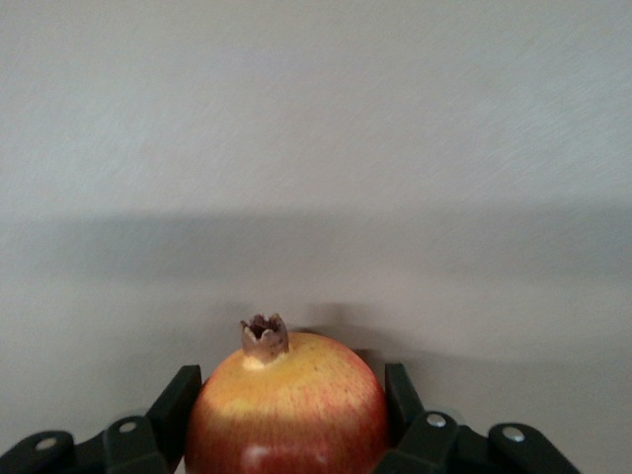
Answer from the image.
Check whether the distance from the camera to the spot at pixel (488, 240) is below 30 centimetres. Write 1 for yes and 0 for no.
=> 1
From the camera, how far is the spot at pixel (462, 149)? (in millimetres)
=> Somewhere near 143 millimetres.
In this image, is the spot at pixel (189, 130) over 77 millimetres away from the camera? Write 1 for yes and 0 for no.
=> 1
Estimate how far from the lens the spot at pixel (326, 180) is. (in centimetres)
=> Depth: 15.2 centimetres.
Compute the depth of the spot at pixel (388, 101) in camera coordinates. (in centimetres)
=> 14.5 centimetres from the camera.
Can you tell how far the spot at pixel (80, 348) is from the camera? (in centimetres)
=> About 18.0 centimetres.
